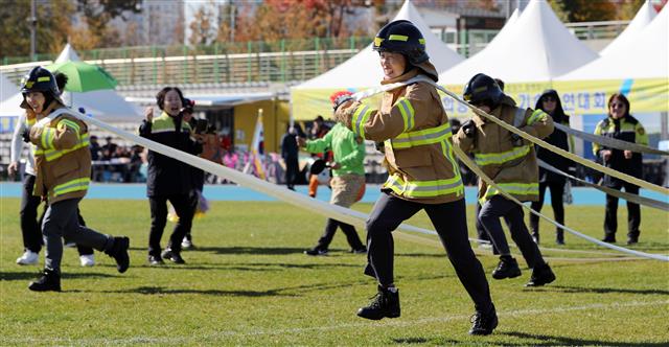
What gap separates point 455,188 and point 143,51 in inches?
1857

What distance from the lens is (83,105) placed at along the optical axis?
27.6 metres

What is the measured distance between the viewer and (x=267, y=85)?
4781cm

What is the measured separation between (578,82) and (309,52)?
2723 centimetres

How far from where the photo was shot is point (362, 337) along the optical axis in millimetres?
7598

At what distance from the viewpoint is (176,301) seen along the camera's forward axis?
31.6 feet

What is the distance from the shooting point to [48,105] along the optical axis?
9.86 meters

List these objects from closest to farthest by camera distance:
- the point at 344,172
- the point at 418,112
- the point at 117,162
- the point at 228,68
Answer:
the point at 418,112, the point at 344,172, the point at 117,162, the point at 228,68

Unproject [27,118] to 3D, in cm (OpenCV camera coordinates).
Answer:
(-282, -51, 1106)

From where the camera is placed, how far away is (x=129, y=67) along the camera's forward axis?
52875 millimetres

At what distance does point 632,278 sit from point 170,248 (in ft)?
16.2

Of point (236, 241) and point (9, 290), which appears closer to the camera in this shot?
point (9, 290)

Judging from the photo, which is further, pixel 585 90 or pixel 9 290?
pixel 585 90

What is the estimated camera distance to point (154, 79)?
2066 inches

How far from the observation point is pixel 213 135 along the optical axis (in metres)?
15.5

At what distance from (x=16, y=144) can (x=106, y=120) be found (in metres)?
24.3

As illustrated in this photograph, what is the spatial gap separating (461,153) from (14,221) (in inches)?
519

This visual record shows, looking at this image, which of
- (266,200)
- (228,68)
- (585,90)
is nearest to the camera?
(585,90)

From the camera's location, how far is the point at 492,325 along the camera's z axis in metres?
7.54

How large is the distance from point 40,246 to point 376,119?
660 cm

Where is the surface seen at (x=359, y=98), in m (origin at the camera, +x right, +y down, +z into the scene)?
(0.15, -0.45, 7.30)

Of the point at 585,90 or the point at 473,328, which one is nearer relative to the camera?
the point at 473,328

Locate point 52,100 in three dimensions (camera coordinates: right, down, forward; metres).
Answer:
(-2.32, -0.60, 9.88)
